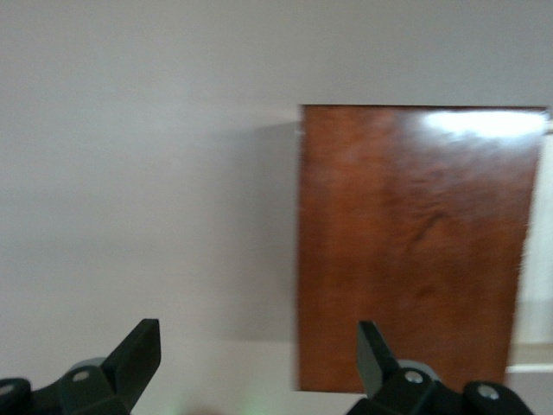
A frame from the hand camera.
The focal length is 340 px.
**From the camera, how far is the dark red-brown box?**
Relative to the camera, the dark red-brown box sits at a depth of 375mm.

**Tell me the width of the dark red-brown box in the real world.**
The width of the dark red-brown box is 250mm.

